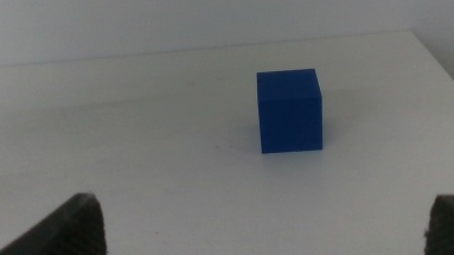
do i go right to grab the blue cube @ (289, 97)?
Yes
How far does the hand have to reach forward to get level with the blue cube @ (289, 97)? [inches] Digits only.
11.7
